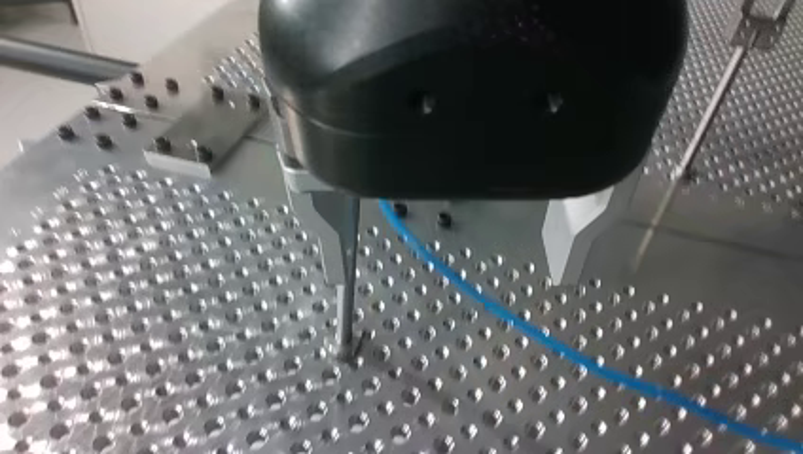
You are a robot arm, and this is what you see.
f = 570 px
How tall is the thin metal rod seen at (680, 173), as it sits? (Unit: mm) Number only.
98
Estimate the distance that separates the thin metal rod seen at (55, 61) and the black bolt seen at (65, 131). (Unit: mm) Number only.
197
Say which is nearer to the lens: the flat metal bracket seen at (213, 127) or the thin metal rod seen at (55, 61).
flat metal bracket
